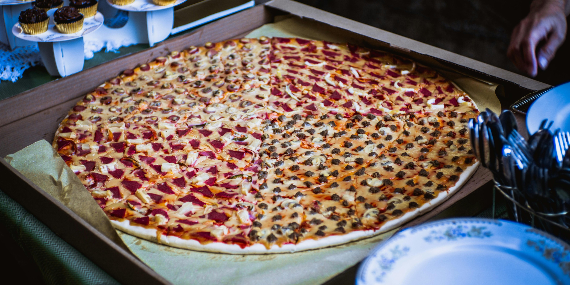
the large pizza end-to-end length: 580 mm
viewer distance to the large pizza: 812 mm
